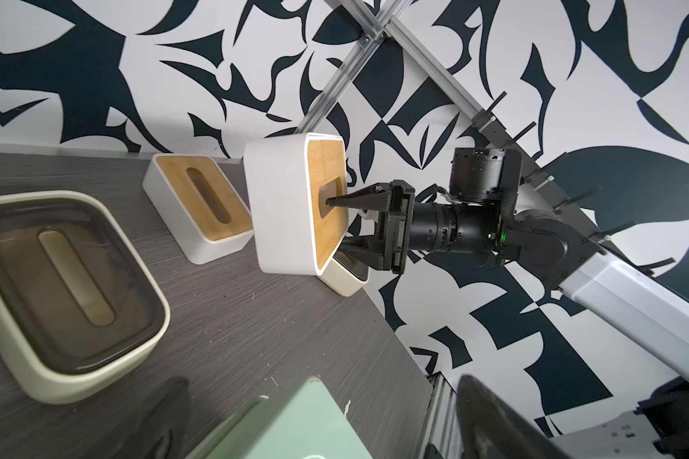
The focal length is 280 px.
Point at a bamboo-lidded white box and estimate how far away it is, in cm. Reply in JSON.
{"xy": [197, 202], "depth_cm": 45.7}
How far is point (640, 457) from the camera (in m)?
0.298
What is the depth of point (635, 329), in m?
0.283
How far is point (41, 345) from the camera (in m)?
0.230
